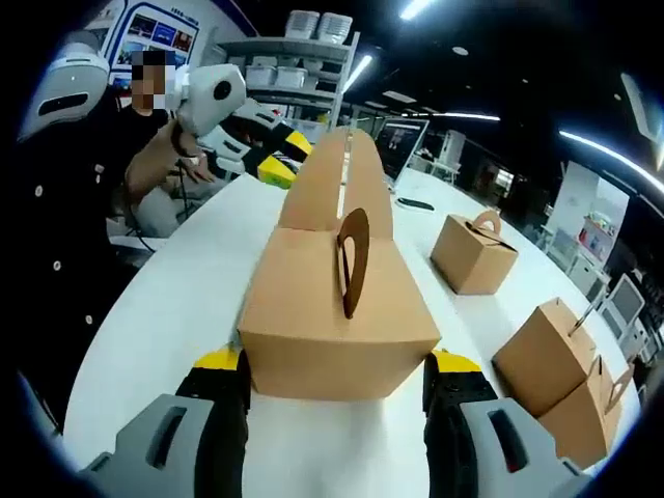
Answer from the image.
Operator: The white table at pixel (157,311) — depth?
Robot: About 148mm.
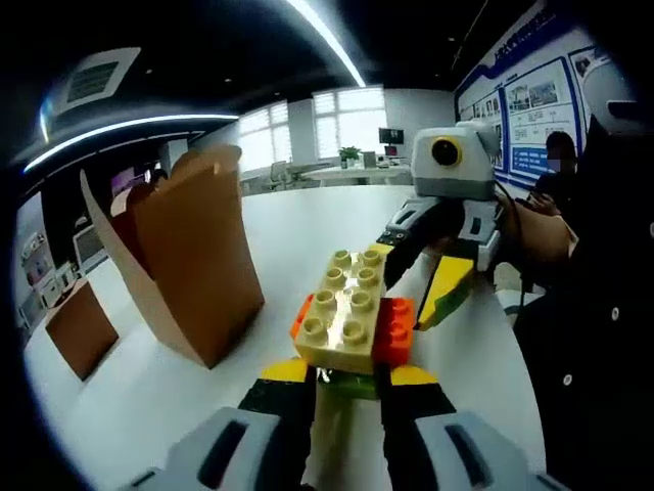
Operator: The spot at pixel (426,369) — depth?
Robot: About 123mm.
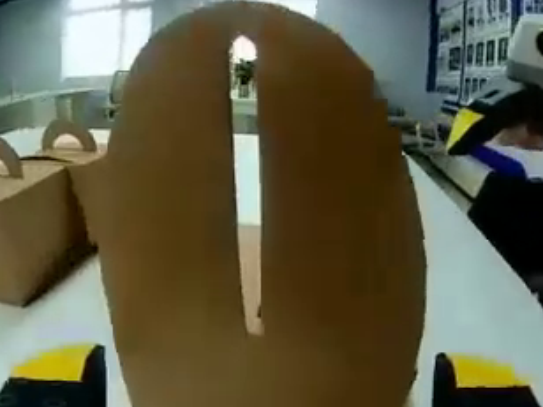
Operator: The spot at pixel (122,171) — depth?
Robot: About 80mm.
